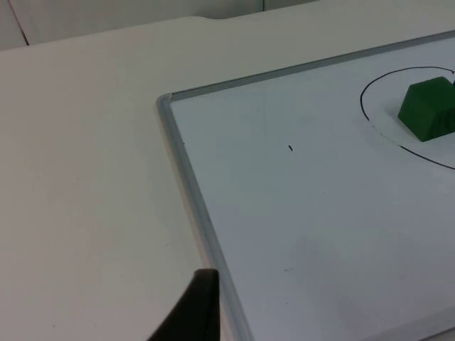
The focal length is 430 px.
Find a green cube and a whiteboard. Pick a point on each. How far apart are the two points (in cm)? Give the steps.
Green cube: at (427, 111), depth ≈ 49.4 cm
Whiteboard: at (324, 209), depth ≈ 45.9 cm
Gap in the image plane ≈ 16.3 cm
Depth gap = 49.4 - 45.9 = 3.5 cm
Total distance = √(gap in the image plane² + depth gap²) = √(16.3² + 3.5²) = 16.7 cm
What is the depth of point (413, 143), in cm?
51.9
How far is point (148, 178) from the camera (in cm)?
49.7
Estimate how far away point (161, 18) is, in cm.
72.7
